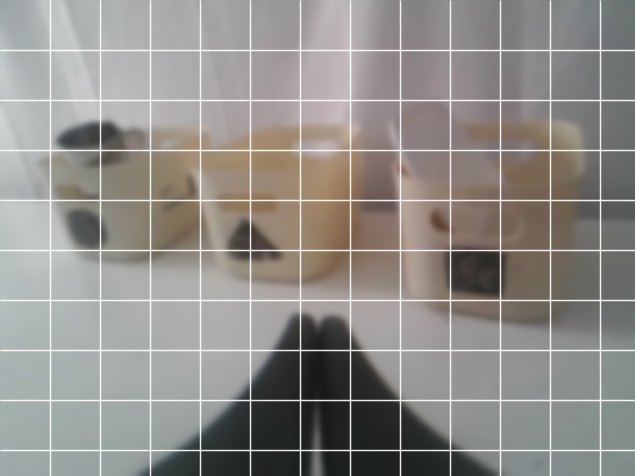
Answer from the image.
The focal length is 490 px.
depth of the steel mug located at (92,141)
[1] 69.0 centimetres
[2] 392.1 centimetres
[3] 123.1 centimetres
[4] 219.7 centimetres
1
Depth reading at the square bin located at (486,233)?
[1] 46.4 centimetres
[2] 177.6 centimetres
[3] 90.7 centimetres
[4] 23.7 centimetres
1
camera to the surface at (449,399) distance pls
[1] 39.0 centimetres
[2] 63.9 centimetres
1
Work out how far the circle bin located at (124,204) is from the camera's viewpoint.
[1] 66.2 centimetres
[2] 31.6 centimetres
1
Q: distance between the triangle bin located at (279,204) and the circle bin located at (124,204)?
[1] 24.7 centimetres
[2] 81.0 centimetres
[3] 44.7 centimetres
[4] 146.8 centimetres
1
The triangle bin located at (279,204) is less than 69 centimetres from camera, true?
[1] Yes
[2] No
1
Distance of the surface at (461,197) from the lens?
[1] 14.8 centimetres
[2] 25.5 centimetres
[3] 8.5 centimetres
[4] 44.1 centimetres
4
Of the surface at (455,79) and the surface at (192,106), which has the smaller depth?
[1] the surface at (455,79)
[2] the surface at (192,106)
1
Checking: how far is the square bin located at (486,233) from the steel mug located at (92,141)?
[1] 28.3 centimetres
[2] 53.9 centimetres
2
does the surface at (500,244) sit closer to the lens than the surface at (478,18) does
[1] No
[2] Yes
2
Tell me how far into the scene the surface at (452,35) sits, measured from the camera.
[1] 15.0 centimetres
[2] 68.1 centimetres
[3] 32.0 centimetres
2
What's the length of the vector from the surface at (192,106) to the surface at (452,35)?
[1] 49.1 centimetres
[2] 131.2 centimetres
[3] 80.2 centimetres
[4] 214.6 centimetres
1
